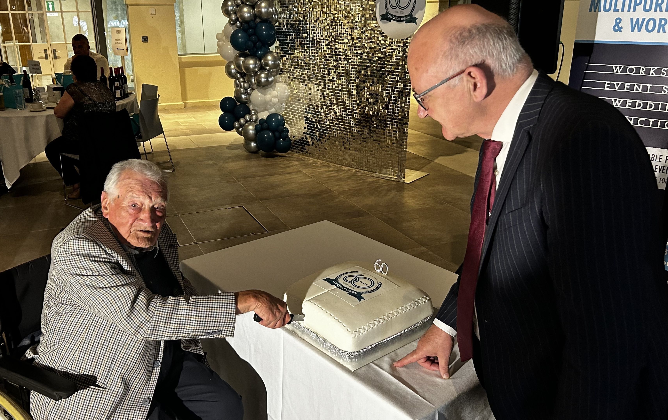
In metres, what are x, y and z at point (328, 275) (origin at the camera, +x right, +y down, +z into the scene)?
(-0.02, 0.20, 1.73)

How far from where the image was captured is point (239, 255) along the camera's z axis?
2.36 m

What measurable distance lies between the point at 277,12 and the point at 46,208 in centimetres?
353

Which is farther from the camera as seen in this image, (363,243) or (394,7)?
(394,7)

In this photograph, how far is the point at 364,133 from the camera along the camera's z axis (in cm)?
652

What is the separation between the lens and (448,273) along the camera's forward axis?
2.17 meters

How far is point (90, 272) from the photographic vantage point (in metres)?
1.63

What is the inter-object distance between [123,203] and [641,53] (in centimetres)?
227

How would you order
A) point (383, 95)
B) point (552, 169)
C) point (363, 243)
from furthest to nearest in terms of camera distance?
point (383, 95), point (363, 243), point (552, 169)

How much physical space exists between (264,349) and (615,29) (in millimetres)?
2112

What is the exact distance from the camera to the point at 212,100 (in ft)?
38.0

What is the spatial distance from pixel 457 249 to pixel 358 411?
306 centimetres

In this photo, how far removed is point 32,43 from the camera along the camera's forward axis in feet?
32.0

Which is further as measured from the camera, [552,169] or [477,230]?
[477,230]

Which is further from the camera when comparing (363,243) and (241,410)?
(363,243)

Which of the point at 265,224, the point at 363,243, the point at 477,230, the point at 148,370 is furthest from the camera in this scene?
the point at 265,224

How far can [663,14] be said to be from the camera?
2.31m

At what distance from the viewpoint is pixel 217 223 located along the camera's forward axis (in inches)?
194

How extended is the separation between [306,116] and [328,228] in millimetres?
4676

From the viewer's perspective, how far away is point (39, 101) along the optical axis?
19.4ft

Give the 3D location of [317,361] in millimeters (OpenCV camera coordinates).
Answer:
(-46, 421, 1530)

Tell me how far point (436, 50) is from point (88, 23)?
434 inches

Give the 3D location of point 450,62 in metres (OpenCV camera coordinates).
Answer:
(0.23, -0.29, 1.08)
